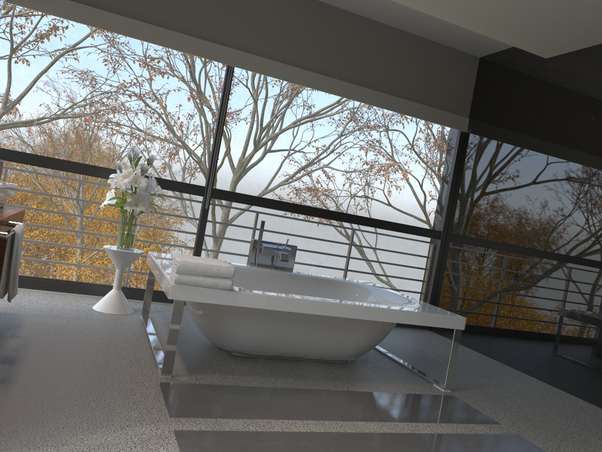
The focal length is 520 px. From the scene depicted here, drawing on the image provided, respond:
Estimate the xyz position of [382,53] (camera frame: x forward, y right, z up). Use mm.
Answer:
(5199, 812, 1669)

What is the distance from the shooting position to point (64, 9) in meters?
4.13

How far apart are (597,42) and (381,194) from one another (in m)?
3.47

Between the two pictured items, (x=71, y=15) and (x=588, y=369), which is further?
(x=71, y=15)

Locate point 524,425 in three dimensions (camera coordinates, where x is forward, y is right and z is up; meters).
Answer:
(3.06, 1.31, -1.20)

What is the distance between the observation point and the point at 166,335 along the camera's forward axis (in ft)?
11.8

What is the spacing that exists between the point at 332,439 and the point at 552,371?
2.59 metres

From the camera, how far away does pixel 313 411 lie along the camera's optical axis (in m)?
2.67

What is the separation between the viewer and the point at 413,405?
3060 millimetres

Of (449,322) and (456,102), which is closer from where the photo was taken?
(449,322)

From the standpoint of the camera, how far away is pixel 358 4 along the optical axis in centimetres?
484

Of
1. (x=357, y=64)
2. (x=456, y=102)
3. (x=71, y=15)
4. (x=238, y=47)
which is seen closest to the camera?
(x=71, y=15)

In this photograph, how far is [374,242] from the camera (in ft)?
23.6

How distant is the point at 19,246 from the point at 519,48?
4709 mm

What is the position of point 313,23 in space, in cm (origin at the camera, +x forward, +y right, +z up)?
(491, 11, 185)

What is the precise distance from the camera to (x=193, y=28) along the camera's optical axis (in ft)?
14.8

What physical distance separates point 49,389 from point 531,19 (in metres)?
4.09

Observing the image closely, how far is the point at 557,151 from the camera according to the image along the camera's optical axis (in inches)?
176

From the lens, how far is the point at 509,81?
16.9ft

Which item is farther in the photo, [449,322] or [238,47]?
[238,47]

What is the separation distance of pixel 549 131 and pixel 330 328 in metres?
2.76

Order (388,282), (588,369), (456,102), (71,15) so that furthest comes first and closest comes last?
(388,282) > (456,102) > (71,15) > (588,369)

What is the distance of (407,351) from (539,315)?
114cm
